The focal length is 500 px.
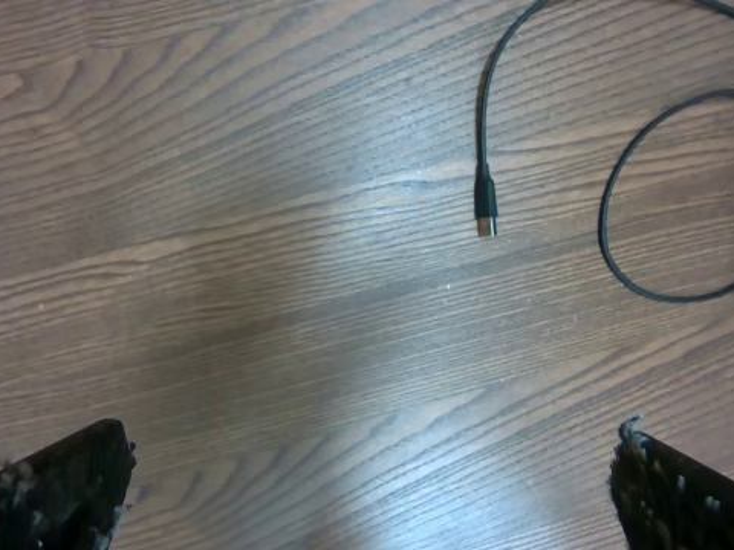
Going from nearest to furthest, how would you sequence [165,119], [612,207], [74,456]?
[74,456], [165,119], [612,207]

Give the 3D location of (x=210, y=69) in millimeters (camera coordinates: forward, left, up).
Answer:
(324, 102, 134)

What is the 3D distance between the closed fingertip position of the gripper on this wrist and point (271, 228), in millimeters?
259

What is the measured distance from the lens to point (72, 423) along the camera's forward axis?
34.2 cm

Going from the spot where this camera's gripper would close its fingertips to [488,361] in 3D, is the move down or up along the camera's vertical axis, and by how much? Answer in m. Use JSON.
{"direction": "down", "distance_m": 0.029}

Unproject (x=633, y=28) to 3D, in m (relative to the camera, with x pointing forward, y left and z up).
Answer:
(0.340, -0.187, 0.173)

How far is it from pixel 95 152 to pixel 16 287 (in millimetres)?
104

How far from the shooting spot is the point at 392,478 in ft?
1.188

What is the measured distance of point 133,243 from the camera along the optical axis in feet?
1.090

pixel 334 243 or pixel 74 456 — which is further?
pixel 334 243

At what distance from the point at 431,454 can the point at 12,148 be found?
1.148ft

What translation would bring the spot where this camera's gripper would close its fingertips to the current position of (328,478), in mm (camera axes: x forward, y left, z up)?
(263, 29, -114)

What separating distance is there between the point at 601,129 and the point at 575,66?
0.047m

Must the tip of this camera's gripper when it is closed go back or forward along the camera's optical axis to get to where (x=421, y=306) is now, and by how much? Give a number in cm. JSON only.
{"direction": "forward", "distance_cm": 25.5}

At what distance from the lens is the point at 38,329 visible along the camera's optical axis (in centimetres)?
33.4

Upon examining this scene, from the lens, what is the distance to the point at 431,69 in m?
0.334

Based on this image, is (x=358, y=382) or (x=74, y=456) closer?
(x=74, y=456)

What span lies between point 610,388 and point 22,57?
1.516ft

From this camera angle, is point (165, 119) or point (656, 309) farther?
point (656, 309)

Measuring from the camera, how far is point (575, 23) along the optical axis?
337mm

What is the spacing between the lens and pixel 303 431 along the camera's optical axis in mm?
354

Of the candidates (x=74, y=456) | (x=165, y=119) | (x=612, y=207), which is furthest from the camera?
(x=612, y=207)

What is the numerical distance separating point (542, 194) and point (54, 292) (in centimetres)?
33.8

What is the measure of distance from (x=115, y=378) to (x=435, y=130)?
0.276 metres

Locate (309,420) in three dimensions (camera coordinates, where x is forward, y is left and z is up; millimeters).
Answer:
(353, 40, -104)

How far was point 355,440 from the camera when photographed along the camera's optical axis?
1.172ft

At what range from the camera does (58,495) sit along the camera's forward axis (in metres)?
0.076
